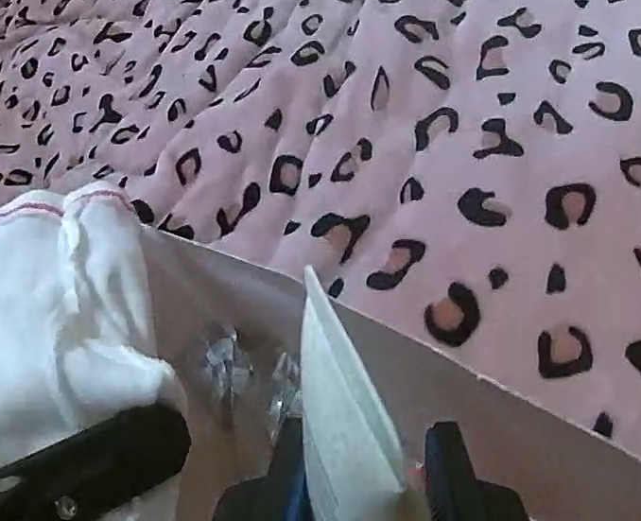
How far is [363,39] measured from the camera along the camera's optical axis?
1.484 feet

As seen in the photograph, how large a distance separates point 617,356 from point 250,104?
0.323 metres

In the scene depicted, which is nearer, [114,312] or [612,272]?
[114,312]

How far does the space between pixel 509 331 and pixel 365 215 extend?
0.121 meters

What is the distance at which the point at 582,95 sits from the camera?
35.2cm

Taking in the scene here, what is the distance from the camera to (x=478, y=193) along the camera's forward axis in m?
0.342

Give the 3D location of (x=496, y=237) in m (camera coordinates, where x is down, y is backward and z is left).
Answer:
(-0.013, -0.324, -0.101)

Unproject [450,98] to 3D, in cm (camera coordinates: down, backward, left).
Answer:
(-11.8, -40.4, -9.3)

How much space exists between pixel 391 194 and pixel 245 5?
32.4 cm

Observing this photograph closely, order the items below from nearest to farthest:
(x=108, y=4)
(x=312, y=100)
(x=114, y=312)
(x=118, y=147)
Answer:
(x=114, y=312), (x=312, y=100), (x=118, y=147), (x=108, y=4)

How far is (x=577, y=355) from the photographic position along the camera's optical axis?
27.3cm

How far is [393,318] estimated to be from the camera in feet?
1.069

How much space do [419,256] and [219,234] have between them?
151mm

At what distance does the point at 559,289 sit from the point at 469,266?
54 millimetres

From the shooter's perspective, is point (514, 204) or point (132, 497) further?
point (514, 204)

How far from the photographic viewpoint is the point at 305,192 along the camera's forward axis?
39.4cm

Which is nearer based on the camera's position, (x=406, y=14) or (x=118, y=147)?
(x=406, y=14)

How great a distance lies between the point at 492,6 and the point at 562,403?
1.069ft

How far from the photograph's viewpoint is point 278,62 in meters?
0.464

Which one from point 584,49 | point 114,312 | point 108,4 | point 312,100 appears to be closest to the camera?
point 114,312

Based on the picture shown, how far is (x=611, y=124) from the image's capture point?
13.02 inches

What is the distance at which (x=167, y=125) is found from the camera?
49.5 cm

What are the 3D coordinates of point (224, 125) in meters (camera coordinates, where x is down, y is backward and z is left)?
(-0.106, -0.444, 0.076)
